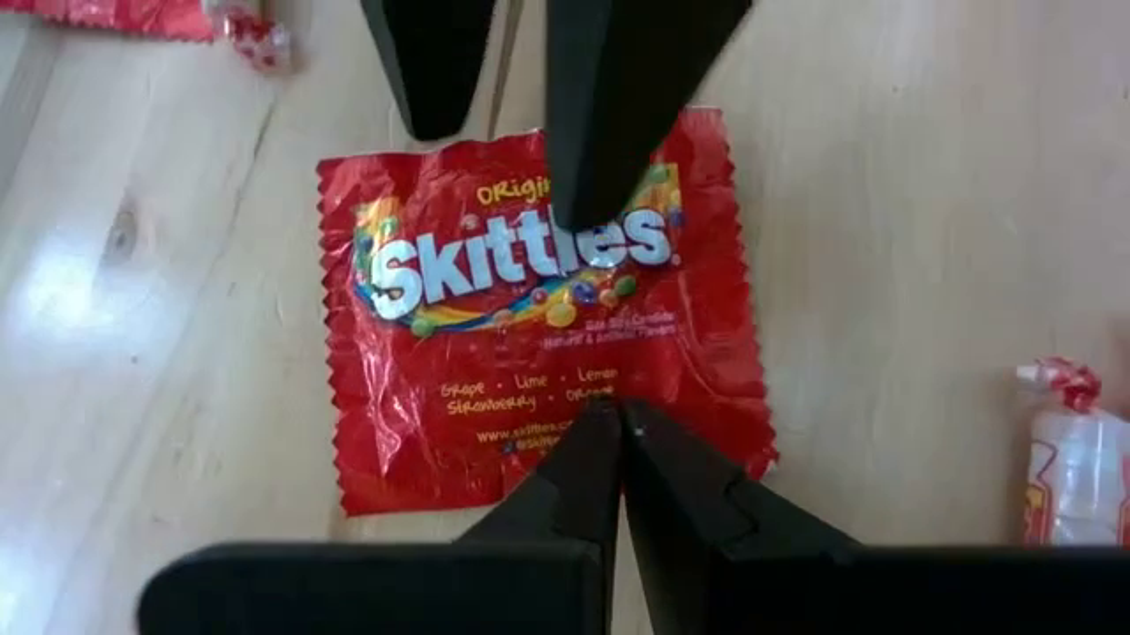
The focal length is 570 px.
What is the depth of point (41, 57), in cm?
12.5
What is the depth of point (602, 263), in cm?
9.8
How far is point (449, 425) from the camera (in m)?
0.098
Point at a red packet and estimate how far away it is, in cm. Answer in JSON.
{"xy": [537, 318], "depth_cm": 9.9}
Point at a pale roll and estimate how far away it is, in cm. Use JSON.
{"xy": [1072, 468], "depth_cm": 8.3}
